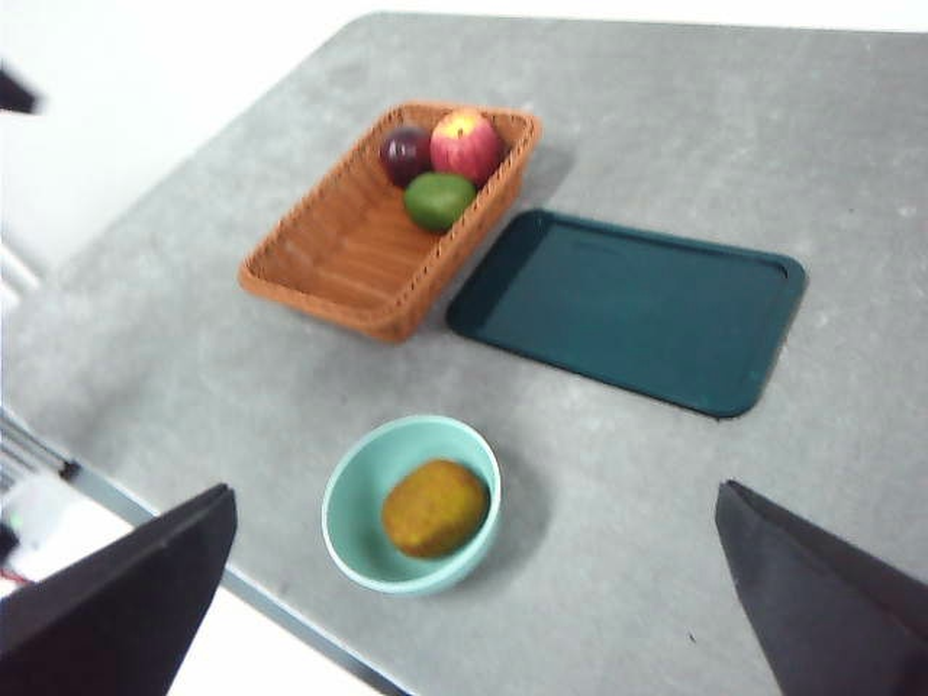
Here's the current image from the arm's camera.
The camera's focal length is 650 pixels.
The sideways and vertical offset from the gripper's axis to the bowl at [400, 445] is 54 millimetres to the left and 164 millimetres down.
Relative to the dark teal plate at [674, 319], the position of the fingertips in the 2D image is lower.
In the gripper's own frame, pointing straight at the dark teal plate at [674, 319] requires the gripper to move down.
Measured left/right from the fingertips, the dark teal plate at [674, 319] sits 159 millimetres to the right.
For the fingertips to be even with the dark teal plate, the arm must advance 390 millimetres.
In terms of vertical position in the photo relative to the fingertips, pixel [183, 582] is further down.
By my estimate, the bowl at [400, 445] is 469 millimetres from the camera.
